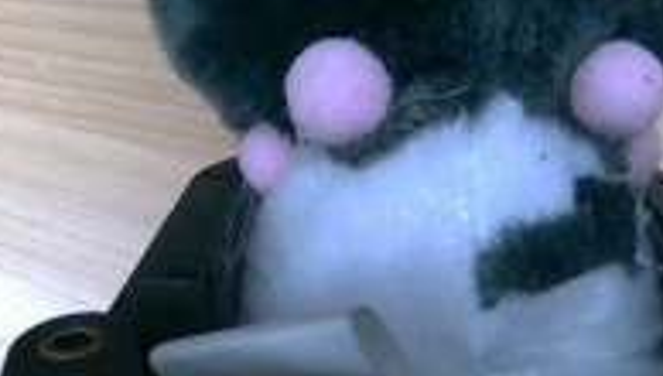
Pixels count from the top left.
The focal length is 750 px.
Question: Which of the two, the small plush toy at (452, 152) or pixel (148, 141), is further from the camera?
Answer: Ranking the small plush toy at (452, 152) and pixel (148, 141) by depth, the farther comes out as pixel (148, 141).

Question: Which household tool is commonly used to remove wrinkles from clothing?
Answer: A clothes iron

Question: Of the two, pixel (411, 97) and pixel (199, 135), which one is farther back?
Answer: Of pixel (411, 97) and pixel (199, 135), the one sitting further away is pixel (199, 135).

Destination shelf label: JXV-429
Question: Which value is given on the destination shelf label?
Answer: The destination shelf label is JXV-429.

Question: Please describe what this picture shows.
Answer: The picture shows a close-up of a dark and white plush item with pink pom-poms beside black gripper parts, with a light wood-grain surface behind.

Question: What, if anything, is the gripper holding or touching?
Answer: The gripper appears to be touching a fluffy object with dark and white fur and pink pom-poms.

